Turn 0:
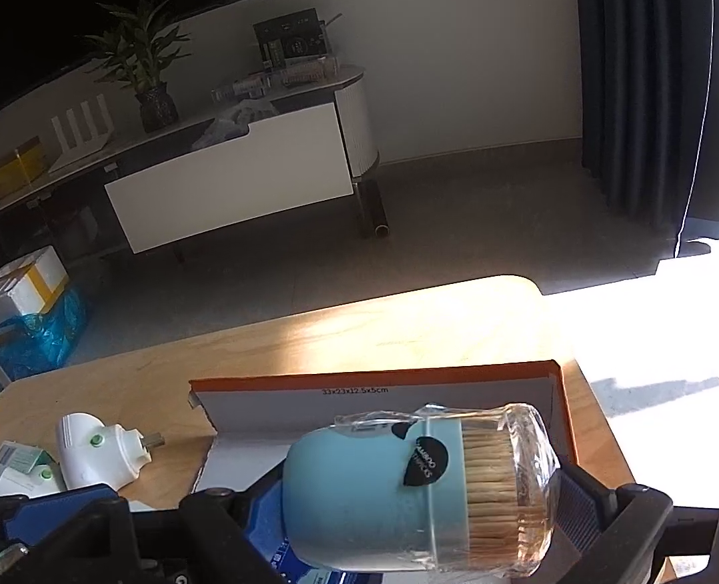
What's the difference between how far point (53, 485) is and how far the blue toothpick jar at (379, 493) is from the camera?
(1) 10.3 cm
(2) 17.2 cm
2
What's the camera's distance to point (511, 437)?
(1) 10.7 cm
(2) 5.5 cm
1
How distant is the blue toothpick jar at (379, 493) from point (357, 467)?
0.8 cm.
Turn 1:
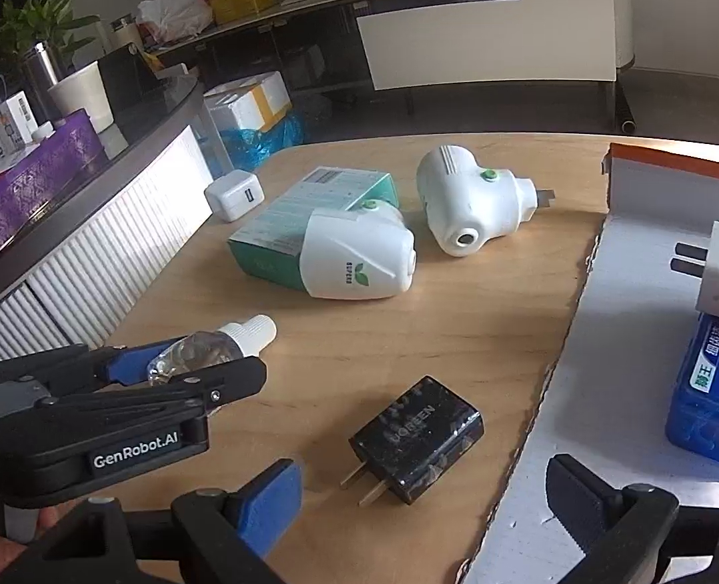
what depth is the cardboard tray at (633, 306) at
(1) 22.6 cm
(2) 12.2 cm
1
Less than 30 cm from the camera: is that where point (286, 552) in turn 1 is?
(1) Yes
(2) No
1
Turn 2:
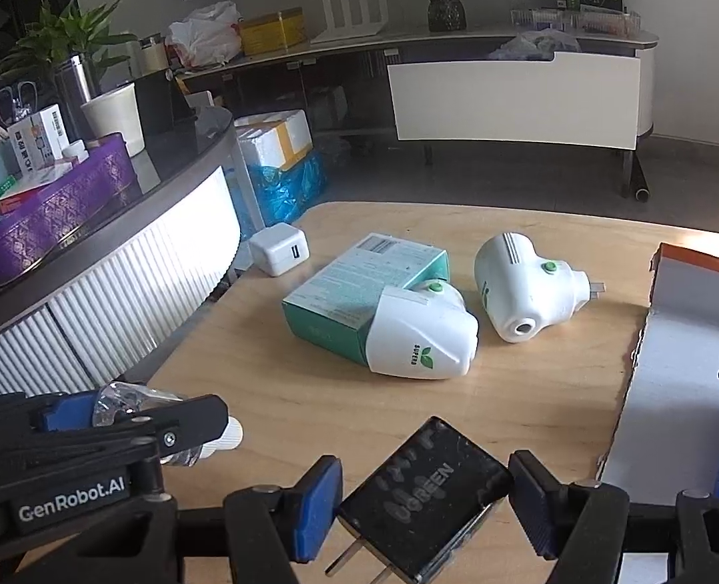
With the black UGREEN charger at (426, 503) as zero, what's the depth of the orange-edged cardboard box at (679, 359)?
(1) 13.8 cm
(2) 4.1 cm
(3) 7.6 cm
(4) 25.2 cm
1
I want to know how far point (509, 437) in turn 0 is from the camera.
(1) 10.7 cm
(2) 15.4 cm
1
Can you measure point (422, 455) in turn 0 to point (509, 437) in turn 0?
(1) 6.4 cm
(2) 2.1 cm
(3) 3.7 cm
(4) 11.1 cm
2
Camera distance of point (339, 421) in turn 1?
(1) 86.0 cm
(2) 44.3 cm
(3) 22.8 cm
3
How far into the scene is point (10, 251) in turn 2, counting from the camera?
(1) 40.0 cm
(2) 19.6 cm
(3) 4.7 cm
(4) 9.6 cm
1
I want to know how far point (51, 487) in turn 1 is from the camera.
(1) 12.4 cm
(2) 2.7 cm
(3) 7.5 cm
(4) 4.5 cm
1
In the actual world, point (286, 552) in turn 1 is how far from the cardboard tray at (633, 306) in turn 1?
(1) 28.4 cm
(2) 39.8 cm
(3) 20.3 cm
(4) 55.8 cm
3
